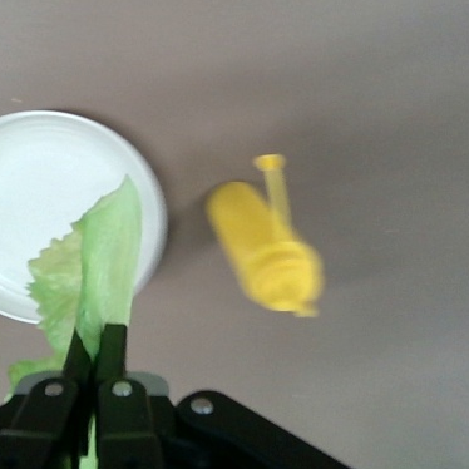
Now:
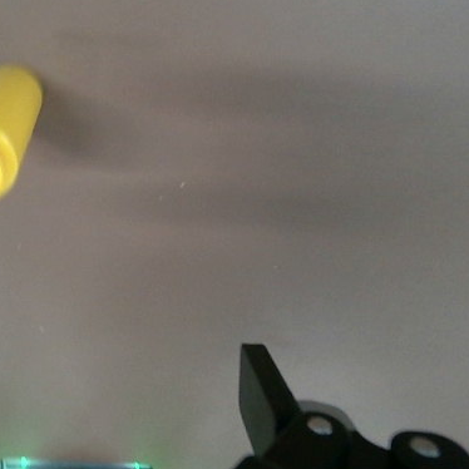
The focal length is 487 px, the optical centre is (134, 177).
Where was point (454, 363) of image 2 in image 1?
out of view
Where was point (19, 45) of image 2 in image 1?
[231, 166]
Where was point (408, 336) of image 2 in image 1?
out of view
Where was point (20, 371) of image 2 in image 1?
hidden
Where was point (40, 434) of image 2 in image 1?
out of view
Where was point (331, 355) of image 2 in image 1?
out of view
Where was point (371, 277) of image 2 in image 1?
out of view
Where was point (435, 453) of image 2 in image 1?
on the gripper
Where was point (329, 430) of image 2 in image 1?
on the gripper
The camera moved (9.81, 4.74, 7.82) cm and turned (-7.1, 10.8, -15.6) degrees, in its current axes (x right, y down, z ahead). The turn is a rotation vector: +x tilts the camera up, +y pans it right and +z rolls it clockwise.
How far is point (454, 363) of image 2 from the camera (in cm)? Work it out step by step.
Match in image 1: out of view, so can't triangulate
Estimated depth ~ 53.8 cm
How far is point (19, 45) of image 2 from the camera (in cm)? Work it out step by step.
Match in image 1: (231, 166)
Lens distortion: small
Corrected for the turn = (231, 166) rotated by (7.1, -10.8, 15.6) degrees = (147, 120)
Parallax in x = 147 - 19 = 128 px
Pixels from centre = 147 - 134 = 13 px
Depth = (focal length * move right - pixels from centre * move ahead) / parallax = (487 * 9.81 - 13 * 7.82) / 128 = (4777.47 - 101.66) / 128 = 4675.81 / 128 = 36.5 cm
